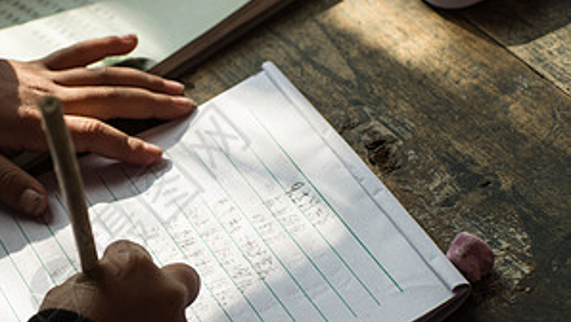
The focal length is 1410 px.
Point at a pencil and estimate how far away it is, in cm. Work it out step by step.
Pixel: (69, 181)
Edge pixels: (48, 96), (91, 269)
Apparent size = sqrt((91 - 48)^2 + (269 - 96)^2) = 178 px
Real size: about 7.0 cm
Depth = focal length * real size / apparent size = 1410 * 7.0 / 178 = 55.4 cm
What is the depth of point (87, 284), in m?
0.648
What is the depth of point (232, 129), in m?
0.750
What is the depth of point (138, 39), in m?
0.805
